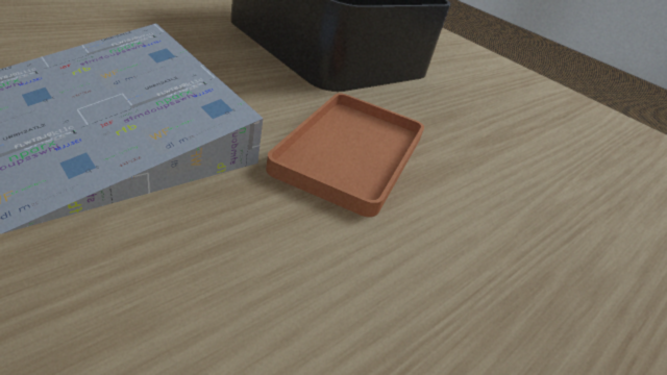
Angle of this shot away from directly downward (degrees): 54
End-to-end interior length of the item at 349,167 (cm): 10.7
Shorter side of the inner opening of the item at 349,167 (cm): 6.5
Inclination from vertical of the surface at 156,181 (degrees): 0
